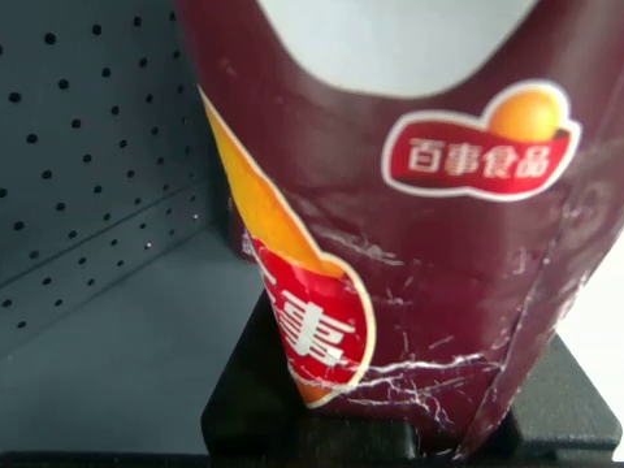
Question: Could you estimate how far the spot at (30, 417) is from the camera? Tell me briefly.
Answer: Roughly 277 millimeters from the viewpoint.

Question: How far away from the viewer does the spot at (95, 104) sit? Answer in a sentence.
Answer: The camera is 280 millimeters from the spot at (95, 104).

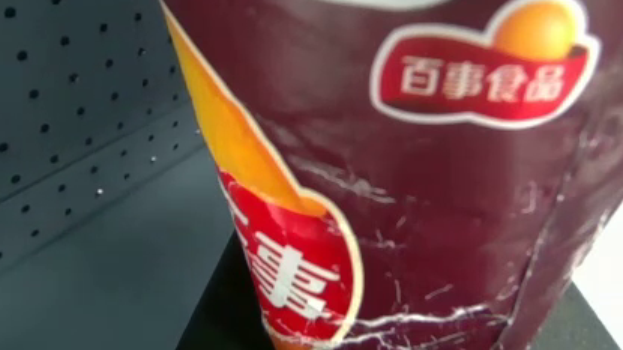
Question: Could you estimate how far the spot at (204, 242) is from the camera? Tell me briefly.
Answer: Roughly 371 millimeters from the viewpoint.

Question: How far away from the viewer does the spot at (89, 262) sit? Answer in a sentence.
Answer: The camera is 343 millimeters from the spot at (89, 262).

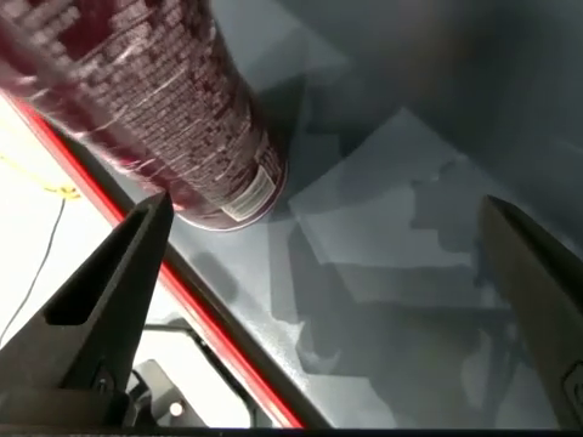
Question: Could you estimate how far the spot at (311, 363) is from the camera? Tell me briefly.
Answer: Roughly 197 millimeters from the viewpoint.

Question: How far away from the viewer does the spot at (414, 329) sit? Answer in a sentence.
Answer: The camera is 195 millimeters from the spot at (414, 329).

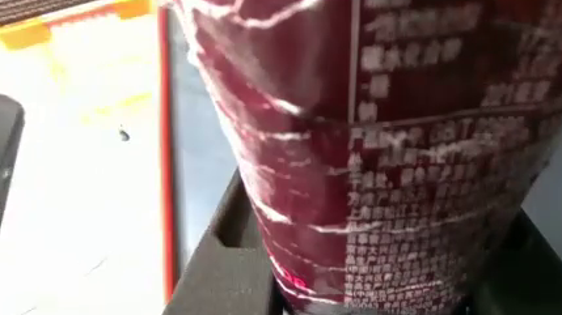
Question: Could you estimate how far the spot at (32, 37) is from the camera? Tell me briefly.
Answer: Roughly 703 millimeters from the viewpoint.

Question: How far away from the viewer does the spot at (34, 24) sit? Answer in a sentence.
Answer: The camera is 688 millimeters from the spot at (34, 24).

